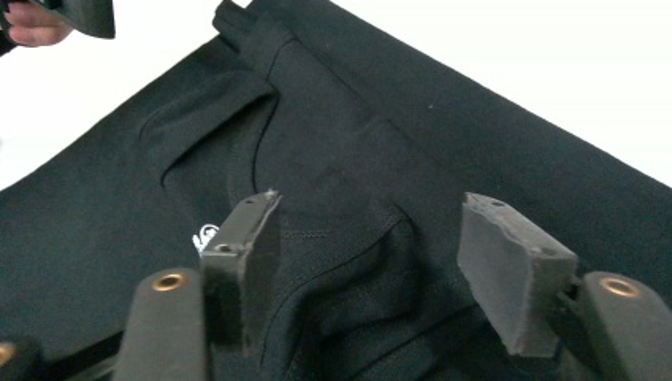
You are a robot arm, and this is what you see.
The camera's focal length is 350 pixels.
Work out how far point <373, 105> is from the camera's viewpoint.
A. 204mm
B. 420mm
A.

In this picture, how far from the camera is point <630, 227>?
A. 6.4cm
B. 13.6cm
B.

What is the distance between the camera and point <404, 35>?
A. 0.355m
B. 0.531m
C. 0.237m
C.

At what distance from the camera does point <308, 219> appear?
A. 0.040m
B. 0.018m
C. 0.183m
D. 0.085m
C.

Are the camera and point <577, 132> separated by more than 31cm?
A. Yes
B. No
B.

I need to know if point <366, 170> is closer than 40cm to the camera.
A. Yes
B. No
A.

